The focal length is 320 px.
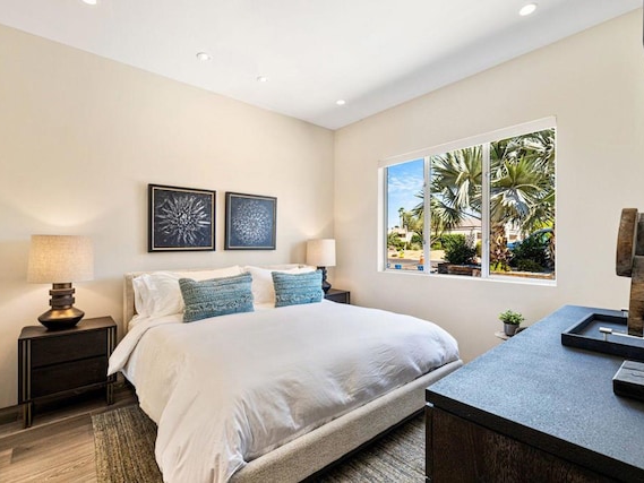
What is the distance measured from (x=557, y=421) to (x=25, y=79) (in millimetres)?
3802

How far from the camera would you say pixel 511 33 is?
8.52ft

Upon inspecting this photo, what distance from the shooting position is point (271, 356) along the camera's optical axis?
1811 millimetres

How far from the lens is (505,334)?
2767 millimetres

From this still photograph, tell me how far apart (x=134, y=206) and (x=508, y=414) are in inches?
130

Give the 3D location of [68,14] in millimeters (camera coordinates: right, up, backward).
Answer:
(-1857, 1662, -2316)

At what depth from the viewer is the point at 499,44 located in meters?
2.74

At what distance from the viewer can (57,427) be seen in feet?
7.44

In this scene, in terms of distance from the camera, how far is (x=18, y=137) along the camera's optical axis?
2507 mm

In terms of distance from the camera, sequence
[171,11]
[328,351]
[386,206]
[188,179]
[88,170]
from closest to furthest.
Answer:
[328,351], [171,11], [88,170], [188,179], [386,206]

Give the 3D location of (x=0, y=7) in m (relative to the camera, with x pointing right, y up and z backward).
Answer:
(-2.29, 1.66, -2.24)

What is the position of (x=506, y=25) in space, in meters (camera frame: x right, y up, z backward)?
(1.40, 1.64, -2.50)

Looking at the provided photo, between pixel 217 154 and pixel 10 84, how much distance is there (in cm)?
172

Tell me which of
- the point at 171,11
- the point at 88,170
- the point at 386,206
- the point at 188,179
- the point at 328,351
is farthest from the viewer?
the point at 386,206

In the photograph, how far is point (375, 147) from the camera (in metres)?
4.17

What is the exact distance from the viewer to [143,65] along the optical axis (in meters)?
3.01

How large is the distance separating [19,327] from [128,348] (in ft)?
3.11

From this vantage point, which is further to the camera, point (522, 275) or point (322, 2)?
point (522, 275)

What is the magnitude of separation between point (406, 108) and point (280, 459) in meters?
3.66

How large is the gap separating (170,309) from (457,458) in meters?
2.54

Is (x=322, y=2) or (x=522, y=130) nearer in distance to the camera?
(x=322, y=2)

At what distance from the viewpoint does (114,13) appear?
2308 millimetres
